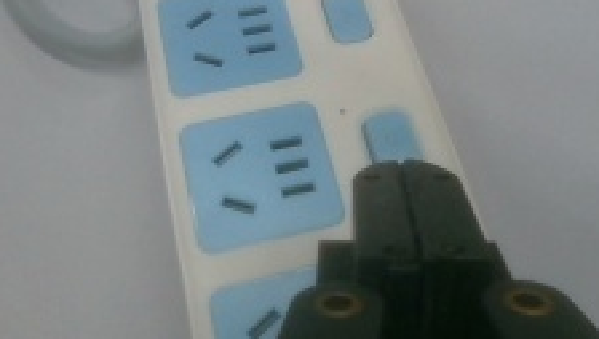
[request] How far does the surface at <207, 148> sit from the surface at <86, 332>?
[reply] Somewhere around 5.9 cm.
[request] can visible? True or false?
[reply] False.
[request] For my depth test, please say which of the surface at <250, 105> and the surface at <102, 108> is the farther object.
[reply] The surface at <102, 108>.
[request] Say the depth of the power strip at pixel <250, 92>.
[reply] 15.0 cm or so.
